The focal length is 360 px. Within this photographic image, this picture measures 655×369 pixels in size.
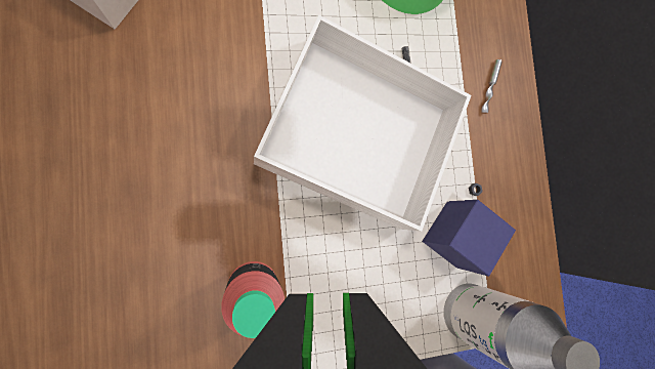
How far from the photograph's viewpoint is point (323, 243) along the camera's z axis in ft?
1.231

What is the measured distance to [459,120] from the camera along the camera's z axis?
363 millimetres

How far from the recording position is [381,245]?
388 millimetres

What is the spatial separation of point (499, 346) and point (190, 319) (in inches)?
11.02

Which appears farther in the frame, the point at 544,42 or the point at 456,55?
the point at 544,42

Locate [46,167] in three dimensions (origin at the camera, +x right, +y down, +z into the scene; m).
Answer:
(-0.256, -0.015, 0.328)

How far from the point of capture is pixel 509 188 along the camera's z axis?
1.401ft

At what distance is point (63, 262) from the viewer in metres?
0.325

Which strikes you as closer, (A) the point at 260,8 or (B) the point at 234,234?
(B) the point at 234,234

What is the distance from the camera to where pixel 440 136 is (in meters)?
0.388

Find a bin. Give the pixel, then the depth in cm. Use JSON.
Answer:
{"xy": [363, 127], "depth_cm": 39.1}

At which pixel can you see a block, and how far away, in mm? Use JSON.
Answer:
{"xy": [469, 236], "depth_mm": 347}

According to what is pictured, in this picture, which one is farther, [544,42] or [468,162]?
[544,42]

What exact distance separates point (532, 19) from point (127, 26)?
31.46 inches

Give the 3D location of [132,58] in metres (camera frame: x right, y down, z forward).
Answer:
(-0.190, -0.122, 0.351)

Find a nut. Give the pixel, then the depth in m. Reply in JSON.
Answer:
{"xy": [478, 189], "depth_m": 0.414}

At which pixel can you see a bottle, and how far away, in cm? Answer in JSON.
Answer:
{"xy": [251, 298], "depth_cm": 25.4}

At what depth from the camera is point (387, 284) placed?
1.266 ft

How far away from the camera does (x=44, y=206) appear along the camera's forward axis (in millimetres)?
325

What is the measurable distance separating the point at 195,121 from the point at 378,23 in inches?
9.02

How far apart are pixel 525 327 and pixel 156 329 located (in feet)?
1.068
